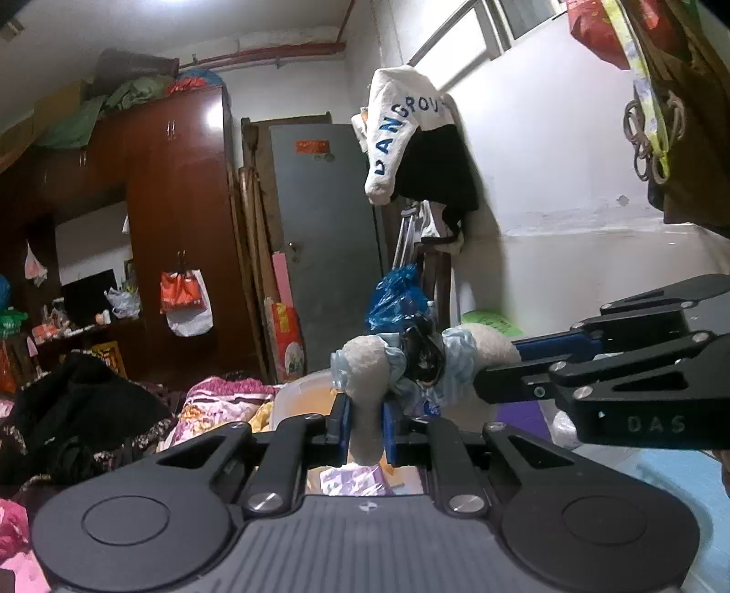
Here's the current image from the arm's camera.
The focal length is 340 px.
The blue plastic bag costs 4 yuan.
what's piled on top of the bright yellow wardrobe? the wardrobe is dark reddish-brown, not yellow; bags and bundles are on top
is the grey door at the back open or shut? shut
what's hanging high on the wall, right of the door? a white and black garment with blue lettering
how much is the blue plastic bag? The blue plastic bag costs 4 yuan.
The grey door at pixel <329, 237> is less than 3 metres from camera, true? Yes
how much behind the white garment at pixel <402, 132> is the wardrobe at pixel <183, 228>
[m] 0.93 metres
